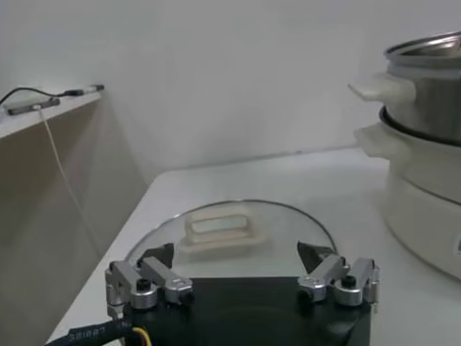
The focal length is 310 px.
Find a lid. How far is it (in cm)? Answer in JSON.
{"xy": [234, 238], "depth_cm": 39.2}
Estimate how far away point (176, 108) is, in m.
0.693
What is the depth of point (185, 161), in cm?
74.0
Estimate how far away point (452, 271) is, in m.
0.301
